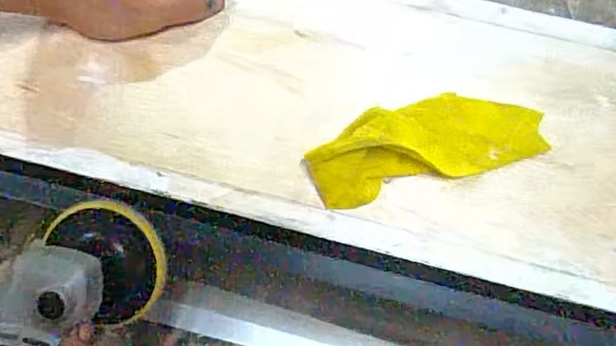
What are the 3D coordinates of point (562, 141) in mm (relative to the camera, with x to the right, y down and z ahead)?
(179, -22, 391)

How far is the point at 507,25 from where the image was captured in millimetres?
422

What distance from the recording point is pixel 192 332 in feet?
3.194

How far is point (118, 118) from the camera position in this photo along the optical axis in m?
0.397

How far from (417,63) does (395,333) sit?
0.688m

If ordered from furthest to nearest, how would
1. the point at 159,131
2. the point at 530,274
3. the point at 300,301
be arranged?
1. the point at 300,301
2. the point at 159,131
3. the point at 530,274

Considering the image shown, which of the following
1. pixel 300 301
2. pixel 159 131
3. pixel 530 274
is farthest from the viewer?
pixel 300 301

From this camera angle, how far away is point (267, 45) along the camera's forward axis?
417 millimetres

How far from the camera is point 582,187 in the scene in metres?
0.383

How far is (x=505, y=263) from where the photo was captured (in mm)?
360

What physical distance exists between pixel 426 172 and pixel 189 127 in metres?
0.168

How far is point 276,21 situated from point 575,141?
233 mm

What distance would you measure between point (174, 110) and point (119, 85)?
0.046m

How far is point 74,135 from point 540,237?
32.5 centimetres

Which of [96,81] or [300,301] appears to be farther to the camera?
[300,301]

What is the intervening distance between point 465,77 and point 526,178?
0.085 metres

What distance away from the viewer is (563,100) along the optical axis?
402mm

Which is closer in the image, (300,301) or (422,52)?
(422,52)

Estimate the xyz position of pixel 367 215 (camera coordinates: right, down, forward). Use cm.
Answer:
(4.0, 2.8, 37.1)

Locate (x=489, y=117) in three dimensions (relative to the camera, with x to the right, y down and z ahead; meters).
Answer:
(0.129, -0.040, 0.395)

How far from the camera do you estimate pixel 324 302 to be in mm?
1001

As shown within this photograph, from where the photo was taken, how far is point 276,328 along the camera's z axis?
3.225ft

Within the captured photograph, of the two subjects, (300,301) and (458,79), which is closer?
(458,79)
